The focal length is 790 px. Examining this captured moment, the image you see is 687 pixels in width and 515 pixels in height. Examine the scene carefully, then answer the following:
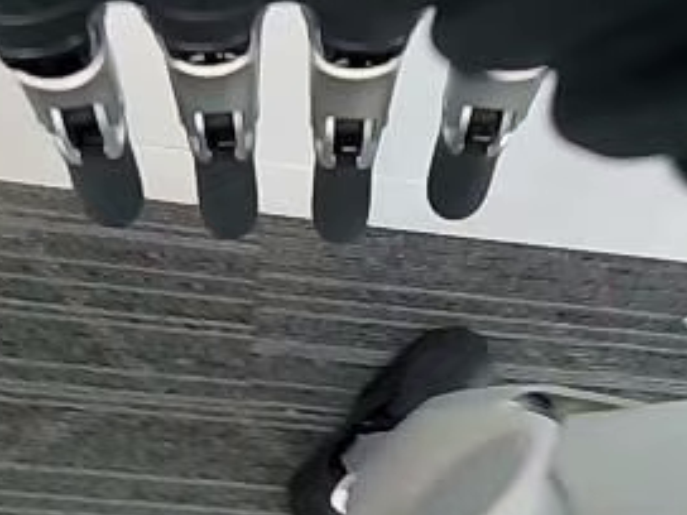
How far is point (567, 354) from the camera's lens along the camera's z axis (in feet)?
1.951

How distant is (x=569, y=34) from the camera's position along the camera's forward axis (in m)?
0.073

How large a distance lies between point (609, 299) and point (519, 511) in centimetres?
37.9

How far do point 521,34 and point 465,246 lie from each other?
54.3 cm

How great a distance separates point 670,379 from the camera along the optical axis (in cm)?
59.4

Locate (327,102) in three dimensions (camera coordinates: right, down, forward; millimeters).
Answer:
(-3, -28, 155)

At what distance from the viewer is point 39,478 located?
1.799ft

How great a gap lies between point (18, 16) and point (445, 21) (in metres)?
0.043

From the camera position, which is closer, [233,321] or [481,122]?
[481,122]

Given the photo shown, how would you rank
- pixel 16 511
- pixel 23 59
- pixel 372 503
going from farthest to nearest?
1. pixel 16 511
2. pixel 372 503
3. pixel 23 59

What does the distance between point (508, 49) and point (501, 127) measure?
7.7cm

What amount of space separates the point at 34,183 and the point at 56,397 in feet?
0.522

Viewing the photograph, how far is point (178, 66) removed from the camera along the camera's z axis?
0.470 ft

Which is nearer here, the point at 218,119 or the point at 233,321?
the point at 218,119

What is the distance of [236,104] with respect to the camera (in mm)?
155

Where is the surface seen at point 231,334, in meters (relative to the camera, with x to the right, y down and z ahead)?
(-0.084, 0.057, 0.581)

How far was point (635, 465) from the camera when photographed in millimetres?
209

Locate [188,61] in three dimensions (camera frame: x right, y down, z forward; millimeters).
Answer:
(-26, -32, 140)

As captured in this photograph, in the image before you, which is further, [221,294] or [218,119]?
[221,294]

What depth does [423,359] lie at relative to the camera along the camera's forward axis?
57.3 cm

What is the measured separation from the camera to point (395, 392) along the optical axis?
1.837ft

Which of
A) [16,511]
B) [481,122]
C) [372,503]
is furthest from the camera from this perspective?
[16,511]

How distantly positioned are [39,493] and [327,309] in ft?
0.815
